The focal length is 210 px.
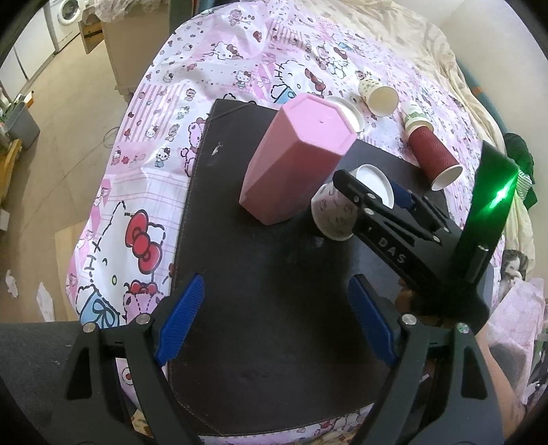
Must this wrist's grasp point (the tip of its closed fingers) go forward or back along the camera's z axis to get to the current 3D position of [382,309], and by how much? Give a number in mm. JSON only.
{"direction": "back", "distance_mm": 54}

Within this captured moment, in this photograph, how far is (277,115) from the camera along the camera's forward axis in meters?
0.119

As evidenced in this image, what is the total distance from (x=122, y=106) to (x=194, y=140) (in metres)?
0.929

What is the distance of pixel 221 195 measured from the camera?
0.213 metres

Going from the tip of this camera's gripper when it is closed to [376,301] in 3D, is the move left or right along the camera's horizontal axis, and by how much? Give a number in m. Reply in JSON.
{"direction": "right", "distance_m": 0.046}

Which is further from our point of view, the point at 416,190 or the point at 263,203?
the point at 416,190

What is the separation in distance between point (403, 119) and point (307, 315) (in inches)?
18.00

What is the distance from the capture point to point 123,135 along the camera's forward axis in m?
0.210

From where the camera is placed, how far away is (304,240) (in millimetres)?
227

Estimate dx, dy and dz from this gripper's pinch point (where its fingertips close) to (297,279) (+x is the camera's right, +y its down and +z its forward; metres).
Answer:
(0.023, 0.027, 0.082)

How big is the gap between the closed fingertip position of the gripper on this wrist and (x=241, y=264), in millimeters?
77

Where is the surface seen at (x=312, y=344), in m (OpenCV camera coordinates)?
(0.039, 0.133, 0.194)

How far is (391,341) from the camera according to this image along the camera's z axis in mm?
60

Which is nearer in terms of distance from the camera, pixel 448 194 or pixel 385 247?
pixel 385 247

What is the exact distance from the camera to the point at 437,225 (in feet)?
0.493

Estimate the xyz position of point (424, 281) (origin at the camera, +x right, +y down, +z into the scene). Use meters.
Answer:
(0.090, 0.037, 0.100)

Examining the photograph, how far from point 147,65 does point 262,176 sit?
780 millimetres

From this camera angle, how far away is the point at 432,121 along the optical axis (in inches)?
17.42

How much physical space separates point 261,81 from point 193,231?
243 mm

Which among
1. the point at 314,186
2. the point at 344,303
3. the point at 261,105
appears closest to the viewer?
the point at 314,186

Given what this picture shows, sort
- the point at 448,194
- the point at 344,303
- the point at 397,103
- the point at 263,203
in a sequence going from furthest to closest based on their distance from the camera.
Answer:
the point at 448,194
the point at 397,103
the point at 344,303
the point at 263,203

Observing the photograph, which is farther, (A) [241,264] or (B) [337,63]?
(B) [337,63]

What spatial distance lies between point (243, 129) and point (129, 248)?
18.9 cm

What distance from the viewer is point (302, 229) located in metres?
0.230

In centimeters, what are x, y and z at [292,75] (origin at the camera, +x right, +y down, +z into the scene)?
(2.9, -24.3, 29.5)

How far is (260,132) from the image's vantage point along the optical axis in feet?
0.827
